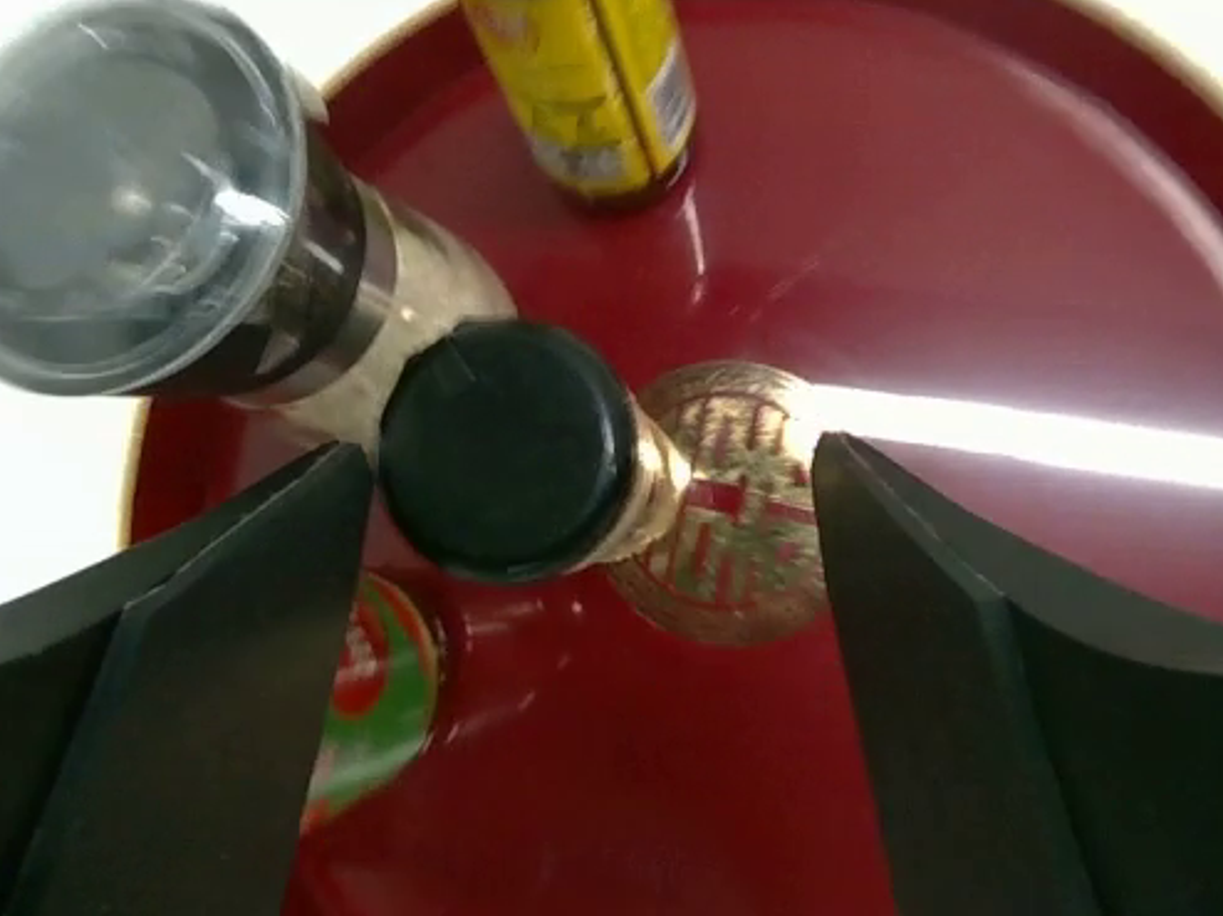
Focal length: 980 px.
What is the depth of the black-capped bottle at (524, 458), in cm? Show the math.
Real span ≈ 3.6 cm
Endpoints: (417, 549), (620, 378)
Span in pixels = √((620 − 417)² + (549 − 378)²) = 265 px
Depth = focal length × real span / span in pixels = 980 × 3.6 / 265 = 13.3 cm
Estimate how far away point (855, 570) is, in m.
0.12
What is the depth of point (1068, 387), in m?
0.24
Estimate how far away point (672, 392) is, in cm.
25.2
